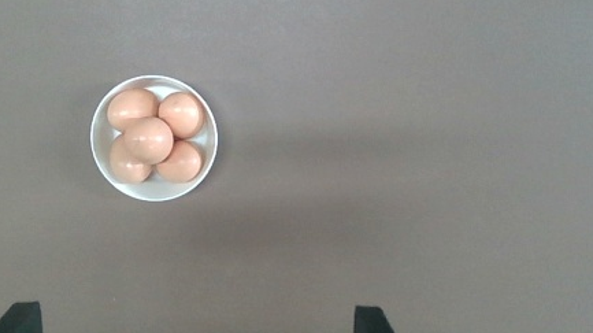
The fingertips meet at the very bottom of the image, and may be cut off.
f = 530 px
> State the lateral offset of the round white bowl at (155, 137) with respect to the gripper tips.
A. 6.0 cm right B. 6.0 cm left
B.
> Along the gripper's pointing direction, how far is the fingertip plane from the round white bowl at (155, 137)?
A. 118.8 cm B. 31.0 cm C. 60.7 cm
B.
